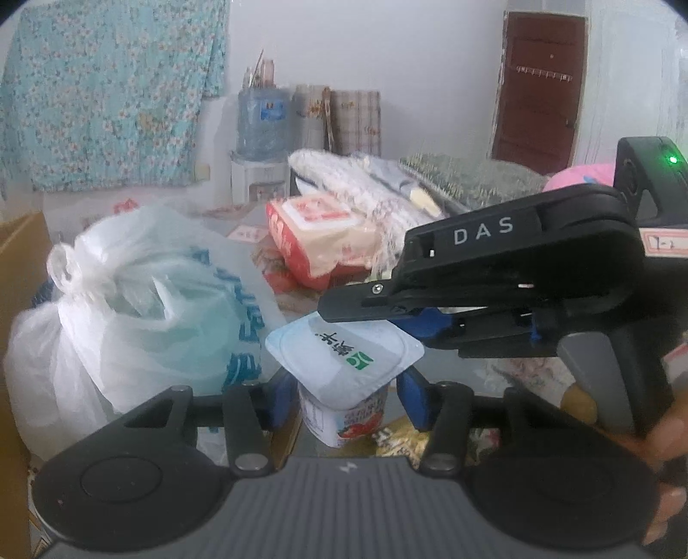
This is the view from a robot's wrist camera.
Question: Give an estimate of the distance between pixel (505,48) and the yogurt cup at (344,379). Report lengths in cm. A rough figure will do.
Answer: 307 cm.

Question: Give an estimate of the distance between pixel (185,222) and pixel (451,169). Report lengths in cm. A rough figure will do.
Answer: 53 cm.

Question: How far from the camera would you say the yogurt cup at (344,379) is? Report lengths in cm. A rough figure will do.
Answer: 13 cm.

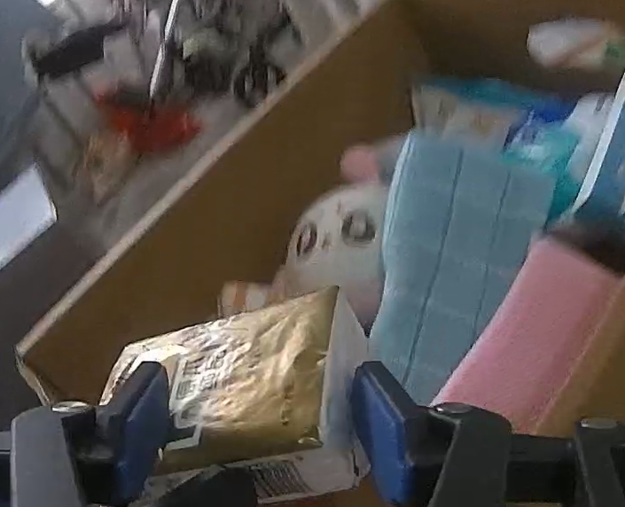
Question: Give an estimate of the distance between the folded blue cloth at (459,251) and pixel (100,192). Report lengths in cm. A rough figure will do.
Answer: 190 cm.

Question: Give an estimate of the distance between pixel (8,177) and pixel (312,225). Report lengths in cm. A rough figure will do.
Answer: 209 cm.

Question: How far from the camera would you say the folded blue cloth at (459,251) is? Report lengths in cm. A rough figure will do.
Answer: 33 cm.

